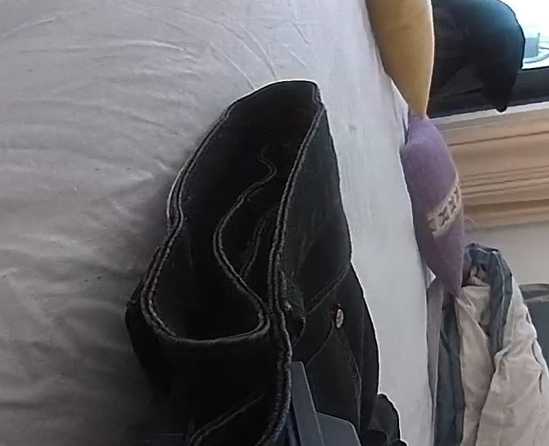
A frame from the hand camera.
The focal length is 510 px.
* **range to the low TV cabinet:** No low TV cabinet visible.
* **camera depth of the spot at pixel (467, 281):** 1.49 meters.
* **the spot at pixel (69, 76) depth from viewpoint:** 0.18 meters.
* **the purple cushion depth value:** 1.26 meters.
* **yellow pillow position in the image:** (399, 8)
